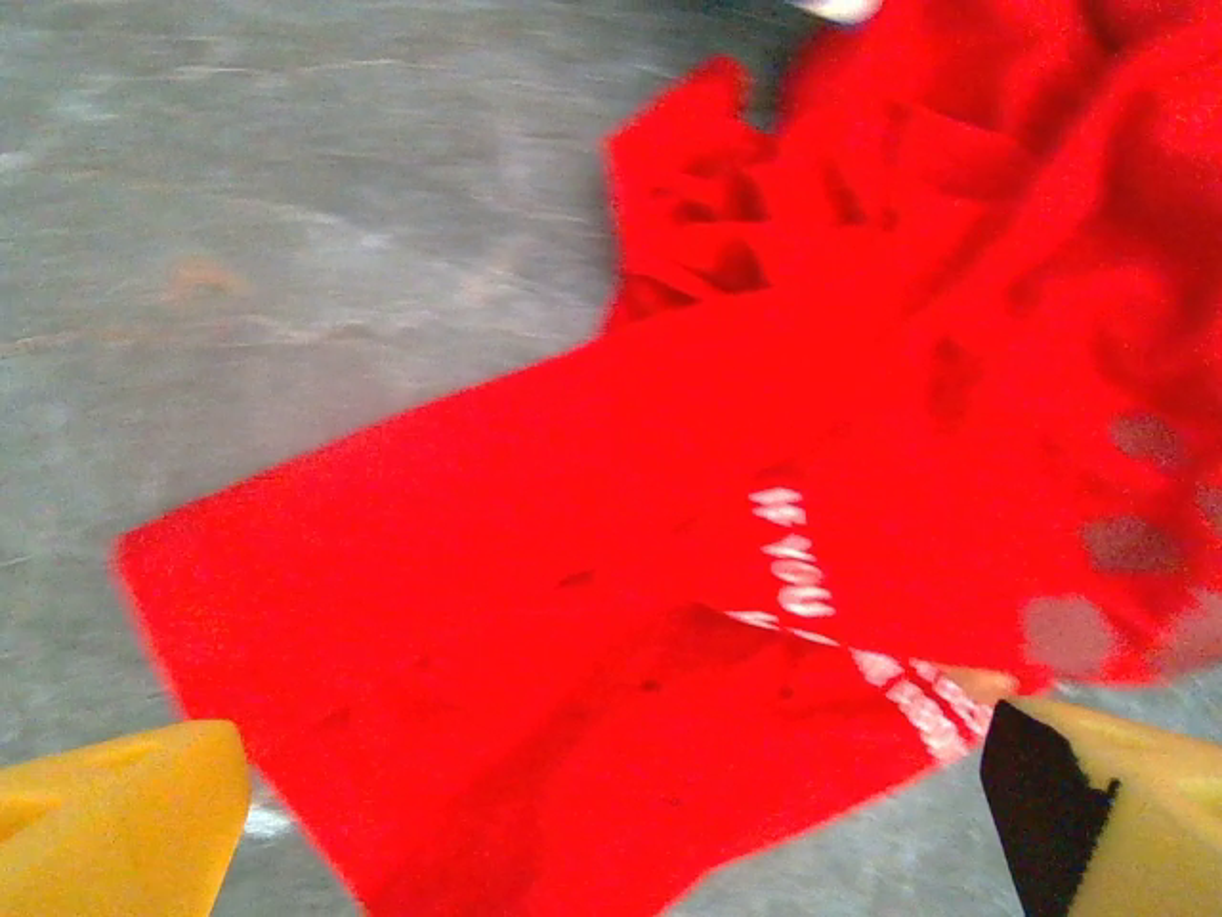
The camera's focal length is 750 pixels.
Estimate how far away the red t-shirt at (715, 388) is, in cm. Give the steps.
True size ≈ 19.0 cm
Edges: (607, 151), (897, 787)
Apparent size = √((897 - 607)² + (787 - 151)²) = 699 px
Distance from the camera = focal length × true size / apparent size = 750 × 19.0 / 699 = 20.4 cm
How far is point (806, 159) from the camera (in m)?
0.192
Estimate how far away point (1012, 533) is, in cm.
17.5
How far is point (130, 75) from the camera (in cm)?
19.3
